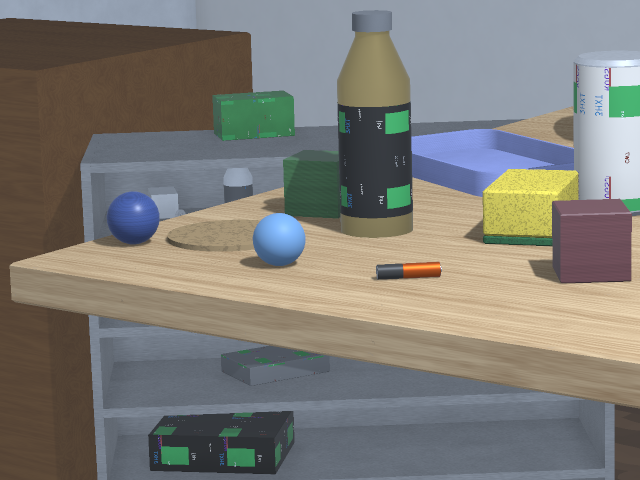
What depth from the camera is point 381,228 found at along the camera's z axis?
159.3cm

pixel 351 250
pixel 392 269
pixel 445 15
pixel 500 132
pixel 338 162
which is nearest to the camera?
pixel 392 269

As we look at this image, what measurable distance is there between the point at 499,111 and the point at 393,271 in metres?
3.19

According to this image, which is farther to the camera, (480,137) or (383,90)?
(480,137)

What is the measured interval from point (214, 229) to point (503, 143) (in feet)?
1.30

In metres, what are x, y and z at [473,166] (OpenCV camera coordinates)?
(0.134, -0.064, 1.852)

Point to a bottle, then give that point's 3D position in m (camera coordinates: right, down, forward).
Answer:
(374,133), at (0.041, -0.079, 1.577)

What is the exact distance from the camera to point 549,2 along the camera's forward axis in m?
4.47

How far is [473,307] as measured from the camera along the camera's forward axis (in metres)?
1.38

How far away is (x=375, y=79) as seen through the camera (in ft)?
5.15

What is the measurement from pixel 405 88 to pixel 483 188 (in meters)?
0.18

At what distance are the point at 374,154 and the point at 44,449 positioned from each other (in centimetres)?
222.9

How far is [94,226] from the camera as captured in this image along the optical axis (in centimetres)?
334.1

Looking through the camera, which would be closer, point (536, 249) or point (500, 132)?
point (536, 249)

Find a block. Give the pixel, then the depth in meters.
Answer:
(591,241), 1.428 meters

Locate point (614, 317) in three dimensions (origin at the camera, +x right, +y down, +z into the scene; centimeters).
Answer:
(18.7, 4.9, 134.4)

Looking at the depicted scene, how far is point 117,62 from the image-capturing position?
3.70 m

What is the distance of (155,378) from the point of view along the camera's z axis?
3.55 m

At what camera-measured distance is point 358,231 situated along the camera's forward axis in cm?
159.8
